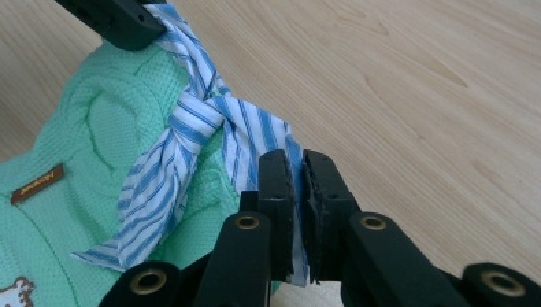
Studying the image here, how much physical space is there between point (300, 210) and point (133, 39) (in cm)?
10.1

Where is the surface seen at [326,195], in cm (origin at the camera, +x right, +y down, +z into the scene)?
(1.4, 1.0, 7.5)

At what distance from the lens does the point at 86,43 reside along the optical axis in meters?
0.225

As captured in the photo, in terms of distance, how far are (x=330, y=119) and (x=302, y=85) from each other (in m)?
0.034

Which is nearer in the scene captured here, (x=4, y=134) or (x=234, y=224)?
(x=234, y=224)

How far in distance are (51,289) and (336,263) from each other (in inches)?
5.99

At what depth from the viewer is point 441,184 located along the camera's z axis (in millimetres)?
183

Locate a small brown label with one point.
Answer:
(37, 184)

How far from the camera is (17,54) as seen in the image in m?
0.218

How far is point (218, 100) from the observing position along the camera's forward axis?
0.102 meters

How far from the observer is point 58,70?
212mm

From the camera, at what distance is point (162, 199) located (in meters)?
0.105

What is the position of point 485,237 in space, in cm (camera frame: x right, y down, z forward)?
(12.3, 4.8, 16.9)

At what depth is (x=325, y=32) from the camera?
23.8cm

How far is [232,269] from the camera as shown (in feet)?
0.177

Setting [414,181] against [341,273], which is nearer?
[341,273]

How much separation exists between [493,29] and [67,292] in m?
0.346

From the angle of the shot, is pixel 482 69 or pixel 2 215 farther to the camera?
pixel 482 69
